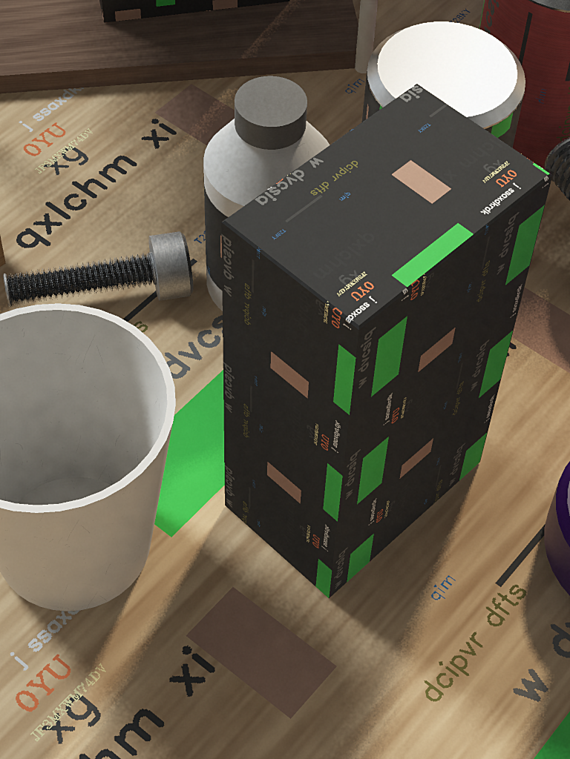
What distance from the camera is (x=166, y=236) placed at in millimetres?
669

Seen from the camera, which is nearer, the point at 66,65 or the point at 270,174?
the point at 270,174

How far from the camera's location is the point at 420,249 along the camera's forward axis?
46.8cm

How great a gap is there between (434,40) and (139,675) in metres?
0.289

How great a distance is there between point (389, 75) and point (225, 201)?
8.6 centimetres

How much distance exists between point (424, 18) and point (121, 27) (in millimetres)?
168

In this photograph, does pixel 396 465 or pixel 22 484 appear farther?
pixel 22 484

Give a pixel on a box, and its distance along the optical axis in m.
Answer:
[371, 330], 0.456 m

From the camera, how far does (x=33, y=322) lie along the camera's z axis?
55.3cm

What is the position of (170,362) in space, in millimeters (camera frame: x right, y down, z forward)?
(-52, -8, 663)

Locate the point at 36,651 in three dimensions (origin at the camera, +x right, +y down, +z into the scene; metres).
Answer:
(-0.098, 0.108, 0.578)

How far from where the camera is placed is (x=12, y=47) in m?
0.765

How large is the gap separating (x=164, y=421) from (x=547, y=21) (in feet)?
0.896

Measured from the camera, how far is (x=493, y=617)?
59.2cm

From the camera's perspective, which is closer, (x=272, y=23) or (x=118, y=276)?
(x=118, y=276)

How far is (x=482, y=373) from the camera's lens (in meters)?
0.564

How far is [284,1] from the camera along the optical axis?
31.14 inches

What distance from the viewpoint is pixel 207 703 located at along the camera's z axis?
1.861 feet
